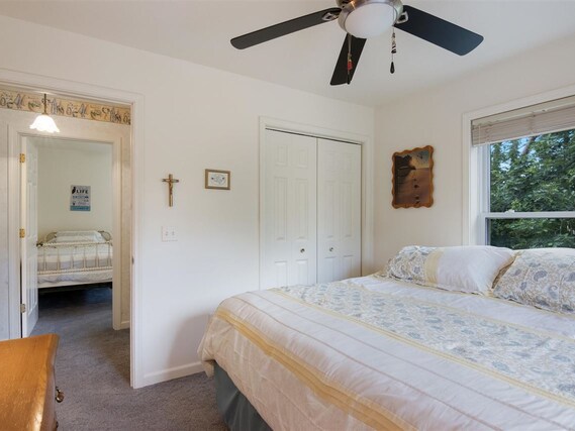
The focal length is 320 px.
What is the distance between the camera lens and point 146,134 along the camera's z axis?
232cm

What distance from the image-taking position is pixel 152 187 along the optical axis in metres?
2.34

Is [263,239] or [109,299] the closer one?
[263,239]

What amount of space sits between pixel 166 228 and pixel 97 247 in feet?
10.9

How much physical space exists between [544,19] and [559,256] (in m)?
1.39

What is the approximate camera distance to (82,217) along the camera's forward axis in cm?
627

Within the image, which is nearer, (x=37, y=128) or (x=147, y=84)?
(x=147, y=84)

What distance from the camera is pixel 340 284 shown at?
2.16 metres

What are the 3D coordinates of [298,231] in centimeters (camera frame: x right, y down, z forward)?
(11, 15, 304)

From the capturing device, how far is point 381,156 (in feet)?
10.9

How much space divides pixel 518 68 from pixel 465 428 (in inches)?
99.7

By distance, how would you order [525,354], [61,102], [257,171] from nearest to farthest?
1. [525,354]
2. [257,171]
3. [61,102]

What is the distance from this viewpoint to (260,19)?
6.21 feet

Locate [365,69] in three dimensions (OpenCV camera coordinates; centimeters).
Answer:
(62, -116, 250)

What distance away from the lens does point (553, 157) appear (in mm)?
2186

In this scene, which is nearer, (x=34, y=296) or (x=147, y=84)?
(x=147, y=84)

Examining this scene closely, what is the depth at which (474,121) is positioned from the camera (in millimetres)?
2532

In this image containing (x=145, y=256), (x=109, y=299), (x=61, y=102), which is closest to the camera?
(x=145, y=256)

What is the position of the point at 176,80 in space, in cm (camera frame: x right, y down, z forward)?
(-83, -102, 243)

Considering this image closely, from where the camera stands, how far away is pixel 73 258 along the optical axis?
4.53 metres

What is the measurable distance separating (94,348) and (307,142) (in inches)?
109

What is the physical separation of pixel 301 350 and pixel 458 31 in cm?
156

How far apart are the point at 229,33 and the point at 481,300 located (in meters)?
2.22
